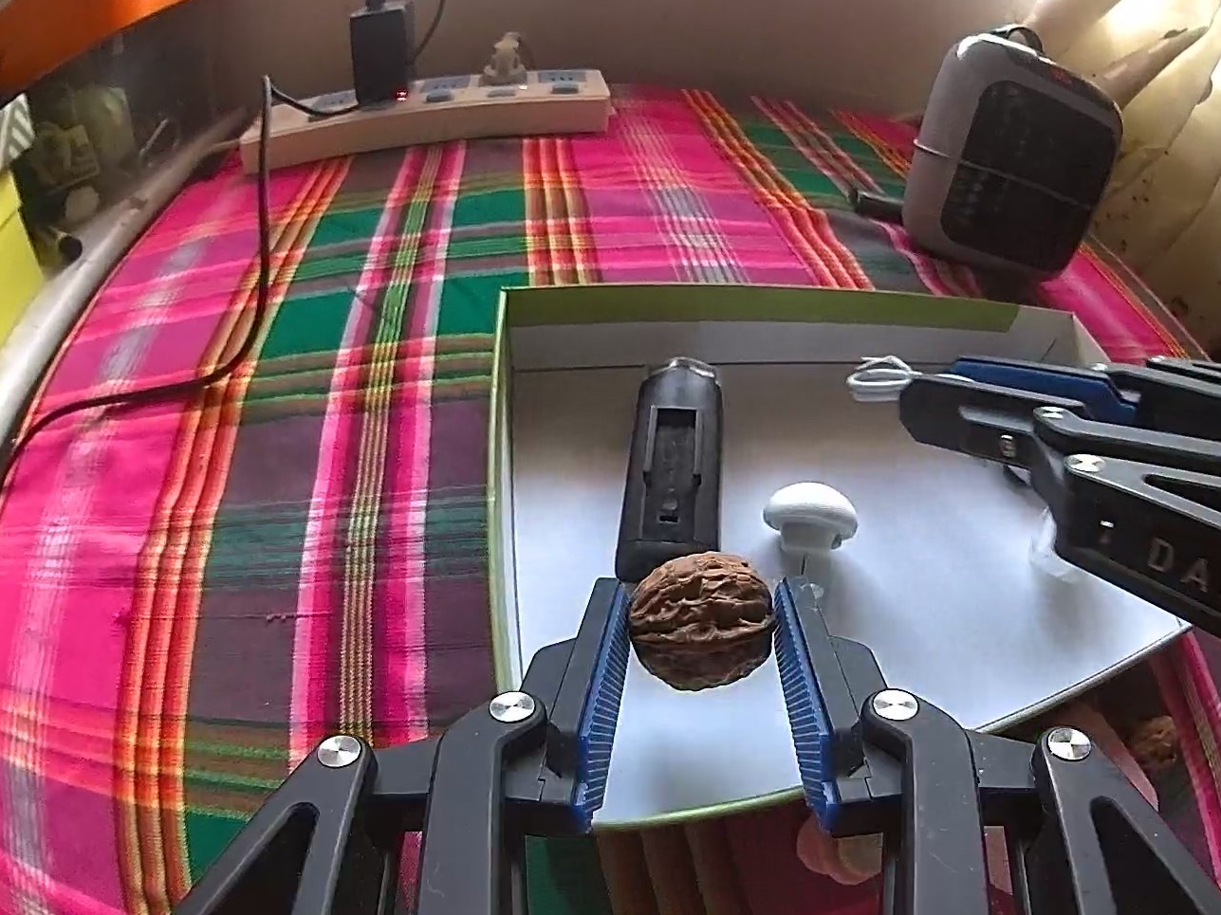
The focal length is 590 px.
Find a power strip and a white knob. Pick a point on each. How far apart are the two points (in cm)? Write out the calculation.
Power strip: at (434, 115), depth ~ 29.4 cm
White knob: at (811, 515), depth ~ 14.7 cm
Offset in the image plane ~ 29.4 cm
Depth offset = 29.4 - 14.7 = 14.7 cm
Total distance = sqrt(offset in the image plane**2 + depth offset**2) = sqrt(29.4**2 + 14.7**2) = 32.9 cm
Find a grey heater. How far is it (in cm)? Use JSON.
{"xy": [1013, 162], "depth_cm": 24.5}
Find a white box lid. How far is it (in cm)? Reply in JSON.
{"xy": [937, 617], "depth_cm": 15.8}
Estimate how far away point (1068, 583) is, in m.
0.172
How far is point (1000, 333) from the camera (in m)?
0.224
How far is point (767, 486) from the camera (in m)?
0.178
